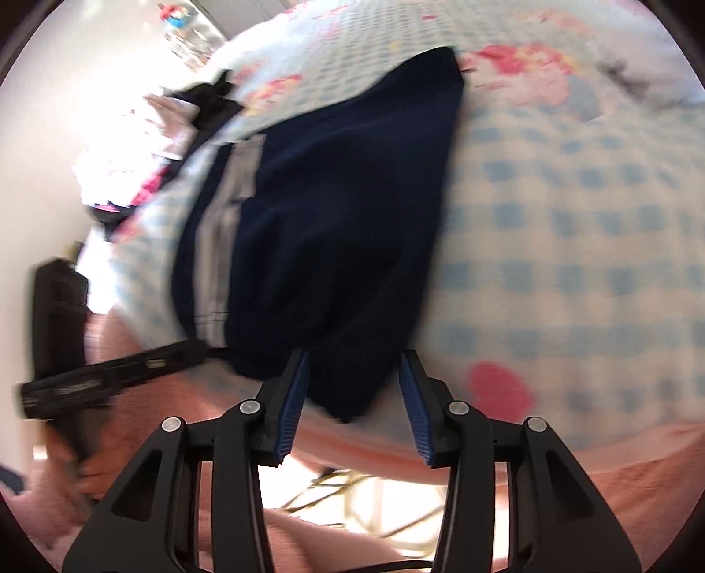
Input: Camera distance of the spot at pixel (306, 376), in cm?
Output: 10.8cm from the camera.
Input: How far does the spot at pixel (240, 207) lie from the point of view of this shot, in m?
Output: The depth is 0.187m.
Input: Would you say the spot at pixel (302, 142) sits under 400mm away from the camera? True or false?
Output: True
